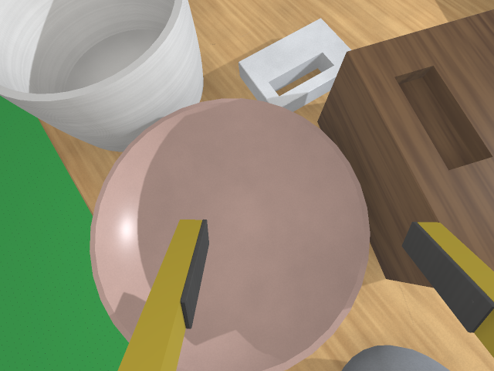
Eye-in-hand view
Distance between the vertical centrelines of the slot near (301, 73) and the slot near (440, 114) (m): 0.088
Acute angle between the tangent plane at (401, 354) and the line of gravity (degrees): 8
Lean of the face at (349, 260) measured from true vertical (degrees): 28
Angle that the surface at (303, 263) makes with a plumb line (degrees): 54
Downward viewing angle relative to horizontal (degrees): 73
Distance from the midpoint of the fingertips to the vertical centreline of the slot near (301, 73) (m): 0.127
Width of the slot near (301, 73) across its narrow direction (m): 0.015
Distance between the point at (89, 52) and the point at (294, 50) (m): 0.181
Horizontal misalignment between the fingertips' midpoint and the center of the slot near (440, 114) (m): 0.086
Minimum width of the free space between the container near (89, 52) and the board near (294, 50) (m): 0.029
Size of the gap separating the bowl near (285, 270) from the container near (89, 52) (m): 0.006
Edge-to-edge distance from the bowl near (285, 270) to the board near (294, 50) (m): 0.019
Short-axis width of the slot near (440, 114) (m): 0.021
